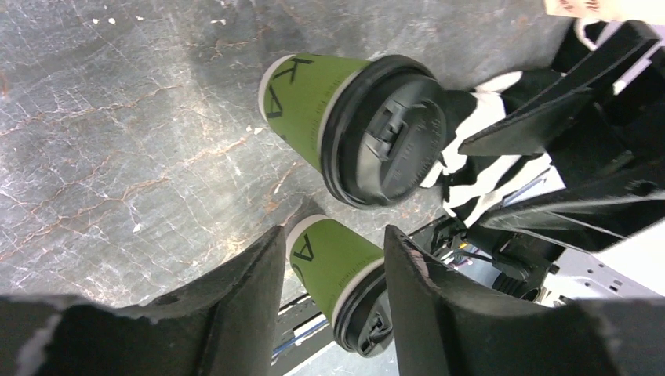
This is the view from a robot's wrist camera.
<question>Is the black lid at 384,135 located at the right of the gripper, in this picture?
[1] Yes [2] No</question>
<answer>1</answer>
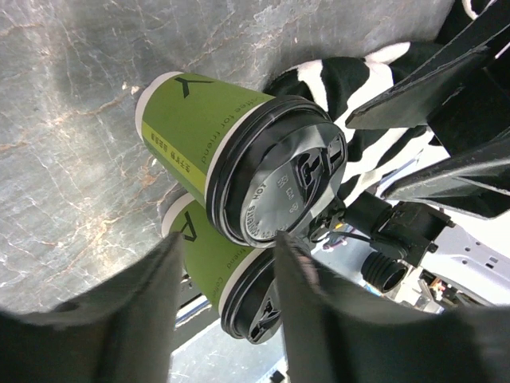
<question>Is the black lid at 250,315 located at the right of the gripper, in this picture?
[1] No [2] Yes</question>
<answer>2</answer>
